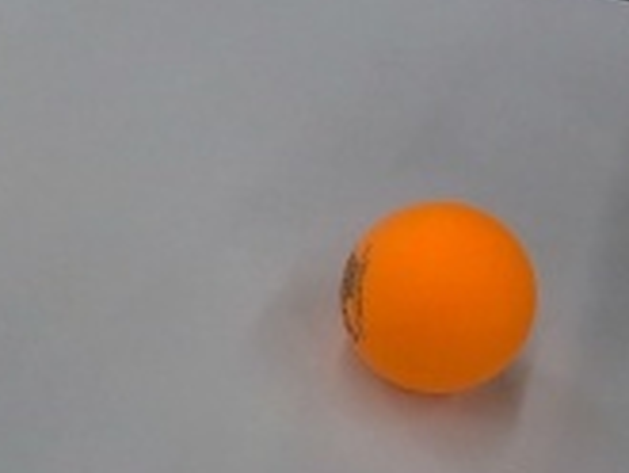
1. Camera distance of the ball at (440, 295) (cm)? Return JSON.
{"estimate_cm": 16.1}
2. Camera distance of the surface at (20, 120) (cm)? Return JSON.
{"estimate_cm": 23.8}
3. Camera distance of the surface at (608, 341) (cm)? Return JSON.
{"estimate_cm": 21.1}
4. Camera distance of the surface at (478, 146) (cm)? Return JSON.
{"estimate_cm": 27.1}
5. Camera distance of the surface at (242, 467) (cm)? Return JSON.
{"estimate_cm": 16.0}
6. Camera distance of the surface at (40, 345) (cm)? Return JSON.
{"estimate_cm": 17.4}
